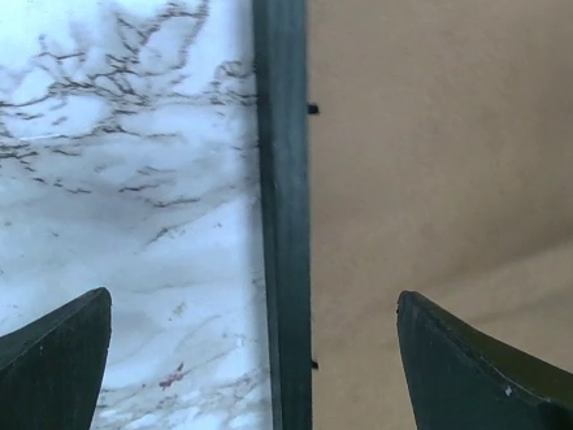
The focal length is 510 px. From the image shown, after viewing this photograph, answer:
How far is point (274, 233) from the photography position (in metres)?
0.201

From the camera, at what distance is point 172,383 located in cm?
22.0

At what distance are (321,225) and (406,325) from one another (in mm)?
76

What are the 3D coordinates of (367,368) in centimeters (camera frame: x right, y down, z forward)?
(3.9, 7.5, 24.5)

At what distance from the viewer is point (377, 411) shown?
257mm

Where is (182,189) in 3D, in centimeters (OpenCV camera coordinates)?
(-3.9, -1.0, 19.3)

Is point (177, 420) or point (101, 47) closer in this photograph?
point (101, 47)

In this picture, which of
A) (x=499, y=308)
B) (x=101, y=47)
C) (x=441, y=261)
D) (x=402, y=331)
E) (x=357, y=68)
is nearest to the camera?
(x=402, y=331)

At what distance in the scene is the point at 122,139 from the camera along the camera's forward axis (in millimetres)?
179

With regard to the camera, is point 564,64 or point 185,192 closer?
point 185,192

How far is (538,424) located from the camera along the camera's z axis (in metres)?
0.069

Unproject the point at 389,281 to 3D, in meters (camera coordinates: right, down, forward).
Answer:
(0.047, 0.030, 0.231)

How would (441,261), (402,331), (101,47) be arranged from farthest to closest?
(441,261) → (101,47) → (402,331)

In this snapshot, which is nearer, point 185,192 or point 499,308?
point 185,192

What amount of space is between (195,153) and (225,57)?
0.036m

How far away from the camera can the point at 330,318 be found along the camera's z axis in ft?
0.743

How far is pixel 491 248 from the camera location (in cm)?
24.8

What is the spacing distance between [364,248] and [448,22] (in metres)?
0.095

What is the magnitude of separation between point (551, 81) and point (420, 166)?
72mm

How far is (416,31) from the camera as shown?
195 millimetres

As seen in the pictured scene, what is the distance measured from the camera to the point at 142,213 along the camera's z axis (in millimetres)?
191

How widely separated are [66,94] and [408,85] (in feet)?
0.411

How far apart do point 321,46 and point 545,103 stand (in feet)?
0.370
